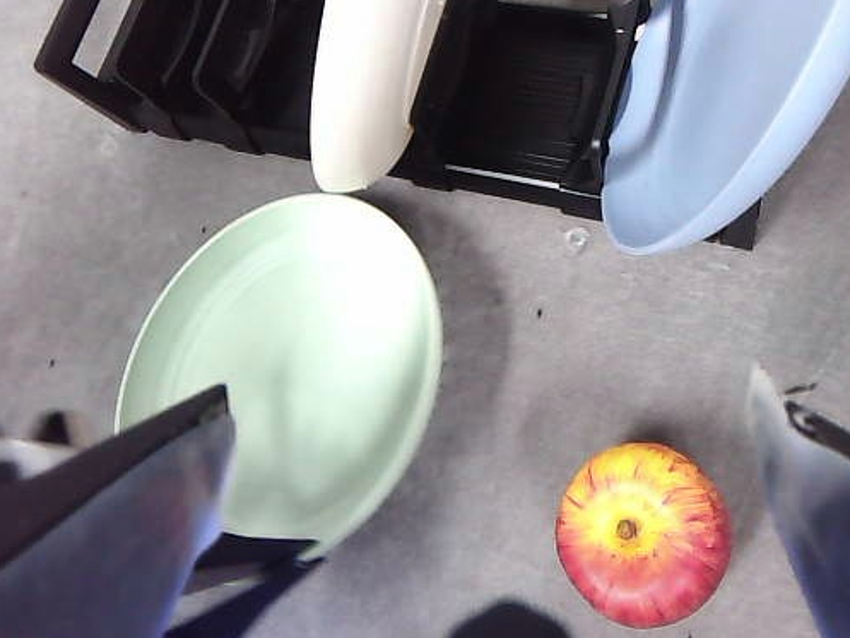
Q: The rack at column 519, row 74: nearer than 6.4 inches to the end effector's fingertips?
A: No.
Q: What is the forward (approach-axis) distance from the jaw tips to the green plate at column 288, row 353? No need to be exact. Say it as you would aloud.
A: Ten inches.
Q: In the end effector's frame, what displacement reaches the apple at column 642, row 536? No need to be exact. Say it as you would aloud.
A: Two inches right; five inches down; five inches forward.
Q: How distant is the blue plate at column 758, row 40 from the gripper fingertips? No need to be exact. Say it as you would aloud.
A: Nine inches.
Q: need to line up on the cream plate at column 385, row 12, how much each way
No need to be exact. Say it as you would aloud.
A: Two inches left; two inches up.
